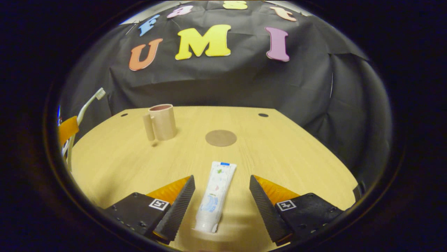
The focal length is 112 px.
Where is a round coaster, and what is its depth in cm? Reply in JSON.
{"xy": [220, 138], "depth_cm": 33.0}
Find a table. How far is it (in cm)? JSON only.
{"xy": [279, 157], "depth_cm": 24.5}
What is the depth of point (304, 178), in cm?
17.3
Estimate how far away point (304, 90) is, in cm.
54.3
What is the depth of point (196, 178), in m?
0.19
